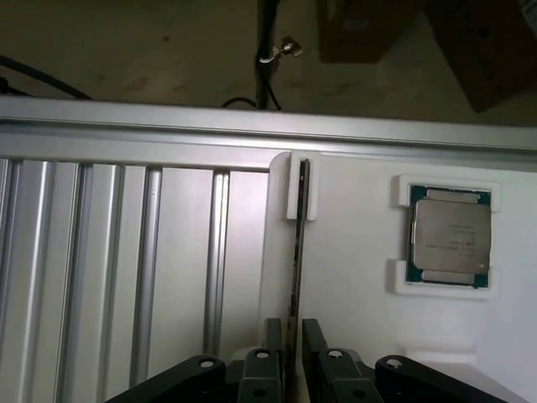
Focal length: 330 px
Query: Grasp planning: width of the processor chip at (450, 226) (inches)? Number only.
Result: 1.7
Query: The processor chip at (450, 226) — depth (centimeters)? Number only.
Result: 17.5
